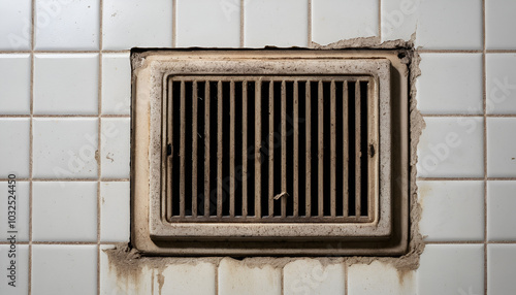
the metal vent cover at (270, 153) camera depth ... 88.1 centimetres
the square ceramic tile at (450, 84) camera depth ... 89.8 centimetres
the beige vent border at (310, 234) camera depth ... 87.3 centimetres
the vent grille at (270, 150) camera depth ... 88.1 centimetres
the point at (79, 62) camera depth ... 90.6 centimetres
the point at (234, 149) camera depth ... 88.7 centimetres
